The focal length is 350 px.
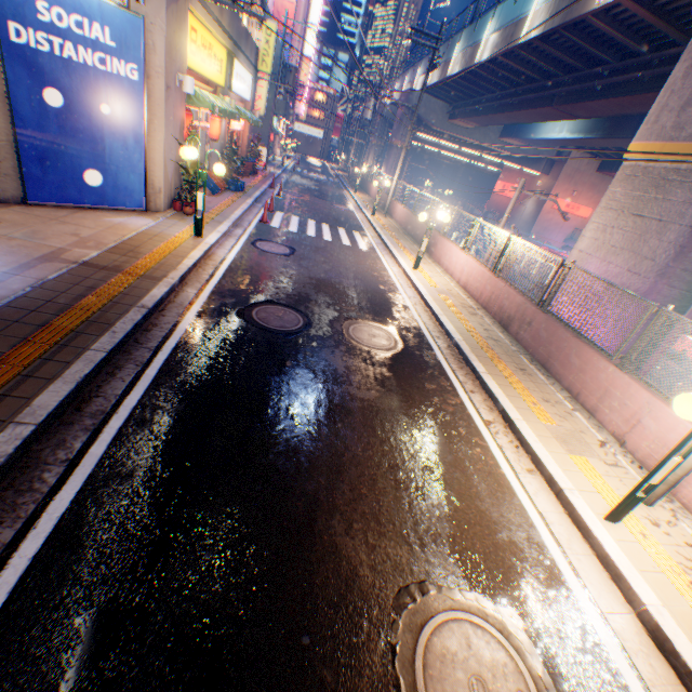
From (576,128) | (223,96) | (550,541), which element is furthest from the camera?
(576,128)

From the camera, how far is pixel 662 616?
3445mm

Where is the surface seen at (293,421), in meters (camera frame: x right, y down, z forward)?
(-0.72, 1.03, 4.73)

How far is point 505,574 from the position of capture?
3621mm

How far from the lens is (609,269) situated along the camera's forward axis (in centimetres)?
865

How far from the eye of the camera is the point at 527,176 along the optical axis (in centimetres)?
4053

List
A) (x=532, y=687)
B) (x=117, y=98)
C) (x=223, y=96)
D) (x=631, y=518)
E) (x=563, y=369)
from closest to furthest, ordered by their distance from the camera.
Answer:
(x=532, y=687)
(x=631, y=518)
(x=563, y=369)
(x=117, y=98)
(x=223, y=96)

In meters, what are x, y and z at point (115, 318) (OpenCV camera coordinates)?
(-3.54, -0.42, 5.30)

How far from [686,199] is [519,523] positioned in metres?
7.82

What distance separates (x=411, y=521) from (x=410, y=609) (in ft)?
2.89

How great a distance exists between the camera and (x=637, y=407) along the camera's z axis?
19.1ft

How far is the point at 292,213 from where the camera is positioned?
17016 mm

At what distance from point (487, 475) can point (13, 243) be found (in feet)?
30.0

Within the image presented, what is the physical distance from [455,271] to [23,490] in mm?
12780

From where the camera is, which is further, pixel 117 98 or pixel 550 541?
pixel 117 98

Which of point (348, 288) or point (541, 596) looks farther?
point (348, 288)

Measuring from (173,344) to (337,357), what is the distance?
2778mm

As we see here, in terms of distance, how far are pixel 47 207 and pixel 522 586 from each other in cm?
1199

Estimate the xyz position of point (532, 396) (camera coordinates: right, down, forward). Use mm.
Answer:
(3624, 977, 6723)

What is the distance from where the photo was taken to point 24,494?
304 centimetres

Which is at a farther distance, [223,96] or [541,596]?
[223,96]

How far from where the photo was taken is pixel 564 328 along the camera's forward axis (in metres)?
7.75

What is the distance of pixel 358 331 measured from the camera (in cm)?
766
